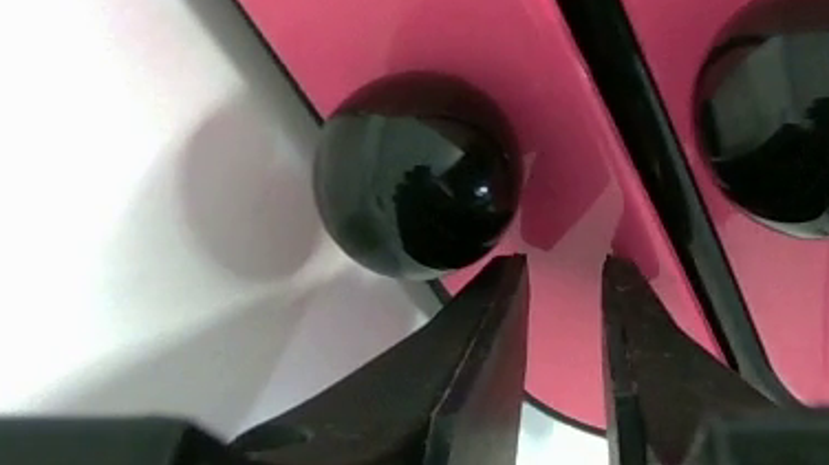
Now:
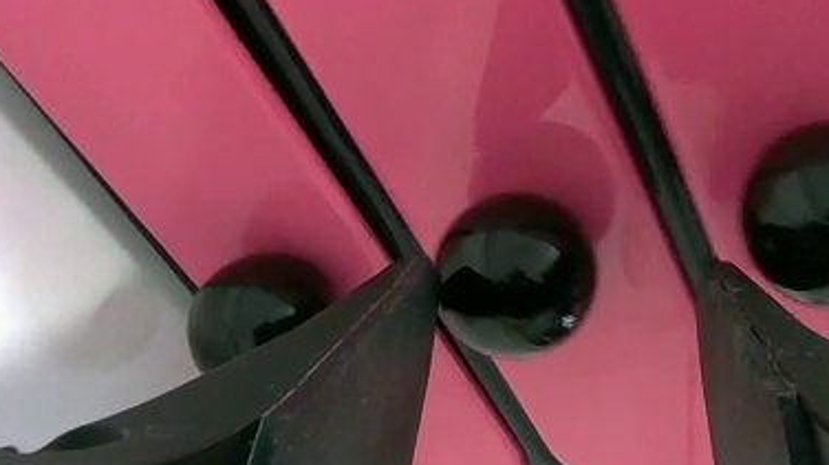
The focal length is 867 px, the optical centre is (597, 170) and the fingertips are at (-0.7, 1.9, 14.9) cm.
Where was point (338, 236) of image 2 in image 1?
[524, 48]
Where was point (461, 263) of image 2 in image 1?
[745, 90]
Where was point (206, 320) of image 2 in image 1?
[337, 163]
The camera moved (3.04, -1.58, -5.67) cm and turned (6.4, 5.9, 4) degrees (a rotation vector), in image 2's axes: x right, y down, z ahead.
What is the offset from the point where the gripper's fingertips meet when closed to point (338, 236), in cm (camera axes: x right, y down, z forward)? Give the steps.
Match in image 1: (524, 48)
Lens distortion: small
Corrected for the turn = (524, 48) rotated by (-6.4, -5.9, -4) degrees = (429, 153)
Disparity in x = 429 - 338 = 91 px
Pixels from centre = 429 - 597 = -168 px
Depth = (focal length * move right - pixels from centre * move ahead) / disparity = (867 * 3.04 - (-168) * (-5.67)) / 91 = (2635.68 - 952.56) / 91 = 1683.12 / 91 = 18.5 cm
Right of the camera = (x - centre x) * depth / focal length = (338 - 597) * 18.5 / 867 = -5.5 cm
Down from the camera = (y - centre y) * depth / focal length = (236 - 170) * 18.5 / 867 = 1.4 cm
Offset = (right, down, depth) - fingertips = (-5.5, 1.4, 18.5) - (-0.7, 1.9, 14.9) = (-4.8, -0.5, 3.6) cm
Between the fingers? no
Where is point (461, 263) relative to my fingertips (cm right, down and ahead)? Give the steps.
Match in image 1: (745, 90)
Lens distortion: small
Corrected for the turn = (745, 90) rotated by (-6.4, -5.9, -4) degrees = (651, 181)
Disparity in x = 651 - 461 = 190 px
Pixels from centre = 651 - 597 = 54 px
Depth = (focal length * move right - pixels from centre * move ahead) / disparity = (867 * 3.04 - 54 * (-5.67)) / 190 = (2635.68 - (-306.18)) / 190 = 2941.86 / 190 = 15.5 cm
Right of the camera = (x - centre x) * depth / focal length = (461 - 597) * 15.5 / 867 = -2.4 cm
Down from the camera = (y - centre y) * depth / focal length = (263 - 170) * 15.5 / 867 = 1.7 cm
Offset = (right, down, depth) - fingertips = (-2.4, 1.7, 15.5) - (-0.7, 1.9, 14.9) = (-1.7, -0.2, 0.6) cm
Between the fingers? maybe
